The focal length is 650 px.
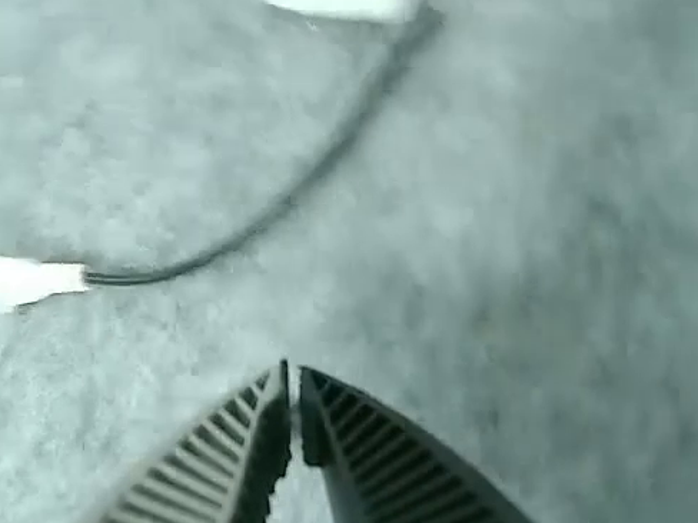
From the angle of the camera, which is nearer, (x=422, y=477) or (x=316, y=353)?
(x=422, y=477)

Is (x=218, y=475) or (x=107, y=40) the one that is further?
(x=107, y=40)

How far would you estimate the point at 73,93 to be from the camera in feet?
0.682

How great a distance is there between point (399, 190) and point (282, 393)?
6.4 cm

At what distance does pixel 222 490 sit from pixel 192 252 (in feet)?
0.330

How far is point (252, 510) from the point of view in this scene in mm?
97

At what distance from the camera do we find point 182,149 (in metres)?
0.189

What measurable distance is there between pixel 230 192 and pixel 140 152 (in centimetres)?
3.5

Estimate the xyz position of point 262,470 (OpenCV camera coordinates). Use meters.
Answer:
(-0.014, 0.034, 0.104)

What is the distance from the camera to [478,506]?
0.089m

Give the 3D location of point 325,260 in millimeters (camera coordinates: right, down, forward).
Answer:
(-6, 0, 166)

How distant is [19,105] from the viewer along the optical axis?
21.7cm

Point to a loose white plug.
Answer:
(0,280)

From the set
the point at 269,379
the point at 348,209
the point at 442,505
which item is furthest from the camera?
the point at 348,209

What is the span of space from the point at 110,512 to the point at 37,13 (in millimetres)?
189

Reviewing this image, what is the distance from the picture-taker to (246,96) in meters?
0.183

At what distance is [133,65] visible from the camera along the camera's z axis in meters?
0.200

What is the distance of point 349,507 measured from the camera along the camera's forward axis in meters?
0.092
